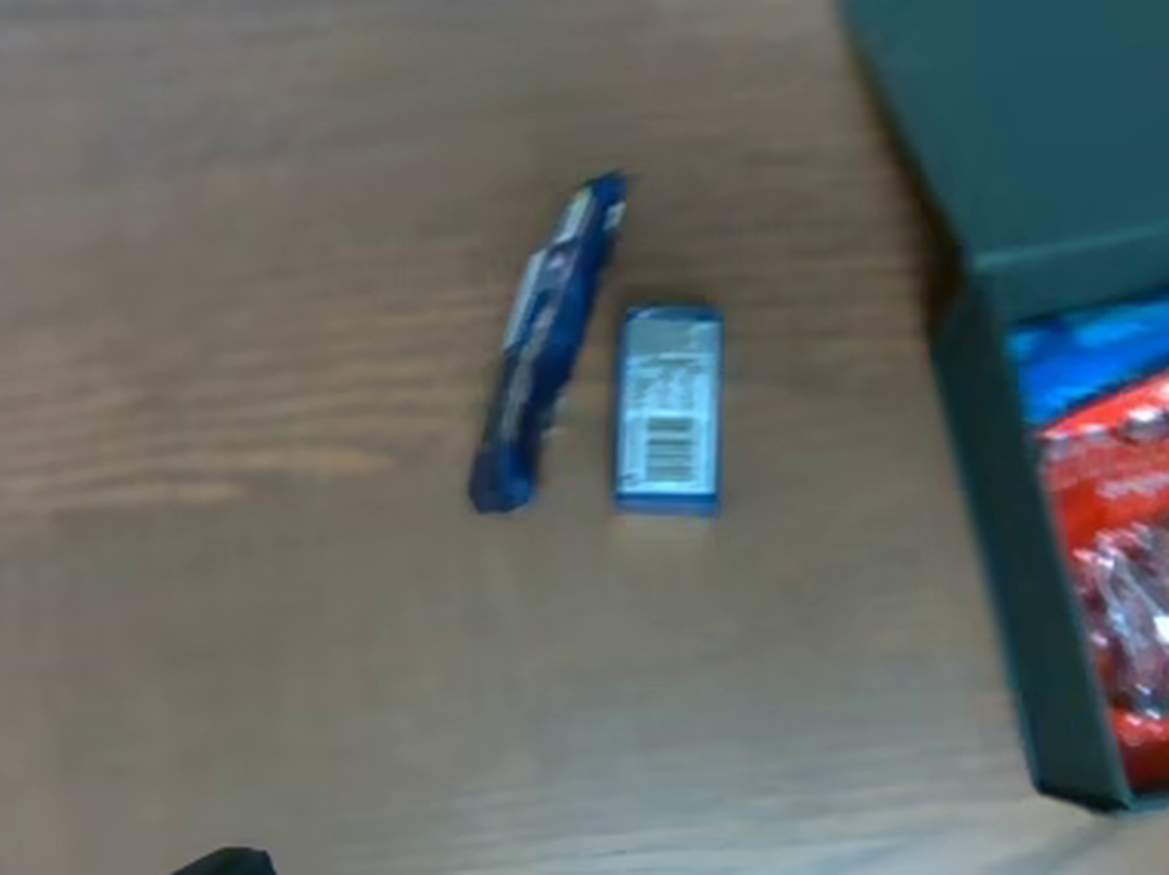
Report the longest visible dimension of the shorter blue bar at pixel column 667, row 400. Report lengths in centimeters.
=> 8.0
The shorter blue bar at pixel column 667, row 400 width (centimeters)?
=> 3.9
What depth would a depth sensor at the camera report for the shorter blue bar at pixel column 667, row 400 (centimeters)?
=> 38.0
camera to the dark blue snack bar at pixel column 547, row 339 distance pls
Report lengths in centimeters.
=> 38.1
What's the as-the-crow-flies distance from the shorter blue bar at pixel column 667, row 400 to the dark blue snack bar at pixel column 547, row 339 (centimeters)?
=> 5.2
